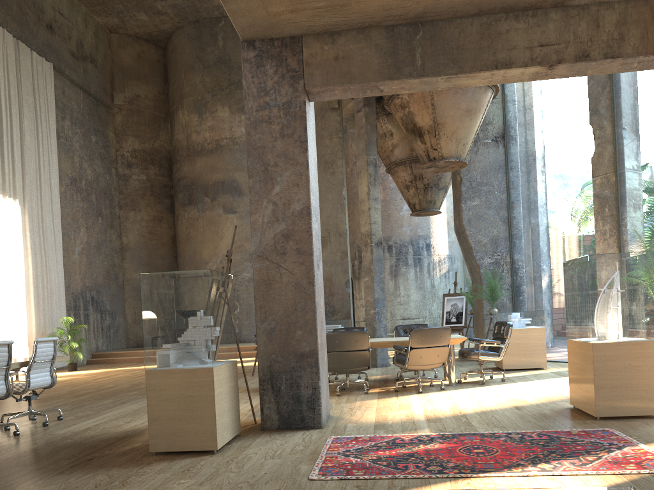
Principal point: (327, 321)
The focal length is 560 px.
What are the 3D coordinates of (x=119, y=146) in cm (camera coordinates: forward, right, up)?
(1998, -738, 621)

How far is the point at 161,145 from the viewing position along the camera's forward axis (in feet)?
68.7

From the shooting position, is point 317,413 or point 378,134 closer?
point 317,413

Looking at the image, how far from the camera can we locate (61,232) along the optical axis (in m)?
16.0

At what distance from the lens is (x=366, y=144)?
1144cm

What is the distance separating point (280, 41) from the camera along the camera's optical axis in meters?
5.49

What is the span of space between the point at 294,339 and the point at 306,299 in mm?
413

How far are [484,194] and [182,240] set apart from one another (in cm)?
1214

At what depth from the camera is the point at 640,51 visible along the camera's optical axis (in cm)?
513

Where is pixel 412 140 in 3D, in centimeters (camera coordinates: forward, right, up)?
(993, 152, 319)

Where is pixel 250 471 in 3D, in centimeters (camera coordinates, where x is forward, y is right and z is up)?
(407, -56, -110)

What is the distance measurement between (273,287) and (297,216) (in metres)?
0.74

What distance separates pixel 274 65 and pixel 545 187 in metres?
24.3

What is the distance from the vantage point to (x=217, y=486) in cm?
375

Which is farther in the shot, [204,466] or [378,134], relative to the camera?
[378,134]

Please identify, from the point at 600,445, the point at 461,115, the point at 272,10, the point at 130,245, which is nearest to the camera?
the point at 600,445

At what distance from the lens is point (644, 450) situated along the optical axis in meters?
4.06

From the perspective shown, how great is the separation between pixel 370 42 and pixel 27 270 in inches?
480

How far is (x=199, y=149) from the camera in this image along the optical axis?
64.1 ft

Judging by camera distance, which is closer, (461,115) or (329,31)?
(329,31)

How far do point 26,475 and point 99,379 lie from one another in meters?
8.06

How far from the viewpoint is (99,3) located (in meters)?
18.1

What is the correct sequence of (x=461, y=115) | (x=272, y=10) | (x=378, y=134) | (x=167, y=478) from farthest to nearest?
(x=378, y=134) > (x=461, y=115) > (x=272, y=10) > (x=167, y=478)
